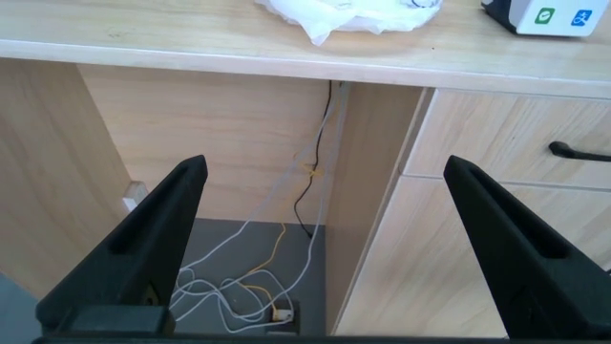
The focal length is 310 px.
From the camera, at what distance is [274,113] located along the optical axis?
93.8 cm

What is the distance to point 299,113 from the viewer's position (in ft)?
3.060

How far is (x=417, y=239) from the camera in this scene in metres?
0.507

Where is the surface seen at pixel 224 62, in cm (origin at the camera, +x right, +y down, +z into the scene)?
(-7.4, -10.7, 29.7)

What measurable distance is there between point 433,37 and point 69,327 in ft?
1.323

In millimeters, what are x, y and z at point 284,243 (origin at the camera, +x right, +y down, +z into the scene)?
(-79, 254, 1249)

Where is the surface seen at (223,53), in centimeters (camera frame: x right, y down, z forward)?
(-7.6, -11.6, 30.0)

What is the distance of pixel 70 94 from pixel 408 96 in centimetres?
89.5

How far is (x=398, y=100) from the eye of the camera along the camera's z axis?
416mm

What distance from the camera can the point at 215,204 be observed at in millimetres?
1262

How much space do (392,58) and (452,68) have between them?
5.7 centimetres

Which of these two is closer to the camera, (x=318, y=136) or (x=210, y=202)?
(x=318, y=136)

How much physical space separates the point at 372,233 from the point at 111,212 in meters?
0.919

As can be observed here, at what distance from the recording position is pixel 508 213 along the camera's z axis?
0.102 m

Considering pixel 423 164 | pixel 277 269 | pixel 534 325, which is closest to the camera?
pixel 534 325

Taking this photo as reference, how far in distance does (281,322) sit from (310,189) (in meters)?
0.460

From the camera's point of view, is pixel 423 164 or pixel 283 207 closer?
pixel 423 164

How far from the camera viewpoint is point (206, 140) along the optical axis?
1.030 meters

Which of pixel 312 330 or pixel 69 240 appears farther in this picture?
pixel 312 330

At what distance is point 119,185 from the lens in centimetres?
109.2

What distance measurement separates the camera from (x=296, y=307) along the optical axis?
109.6 centimetres

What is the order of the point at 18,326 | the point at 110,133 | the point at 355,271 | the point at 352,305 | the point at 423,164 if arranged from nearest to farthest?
the point at 423,164 < the point at 355,271 < the point at 352,305 < the point at 18,326 < the point at 110,133

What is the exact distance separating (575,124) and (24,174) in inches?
39.68
